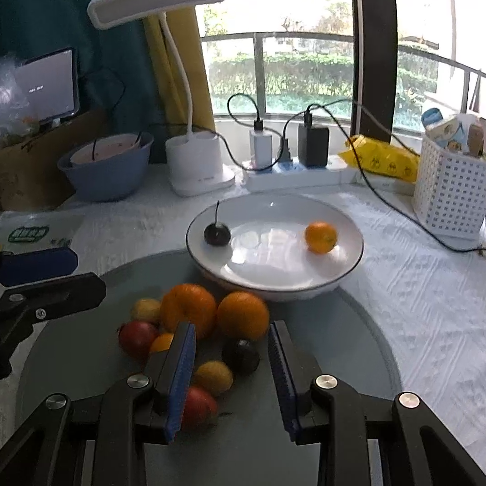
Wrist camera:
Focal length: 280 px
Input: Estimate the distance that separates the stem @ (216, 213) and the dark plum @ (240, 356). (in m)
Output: 0.188 m
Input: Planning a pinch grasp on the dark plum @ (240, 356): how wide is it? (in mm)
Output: 27 mm
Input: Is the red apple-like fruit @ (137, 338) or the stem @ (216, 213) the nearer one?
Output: the red apple-like fruit
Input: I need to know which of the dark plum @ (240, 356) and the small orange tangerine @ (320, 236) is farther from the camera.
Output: the small orange tangerine
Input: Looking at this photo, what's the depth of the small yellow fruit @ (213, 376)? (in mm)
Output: 170 mm
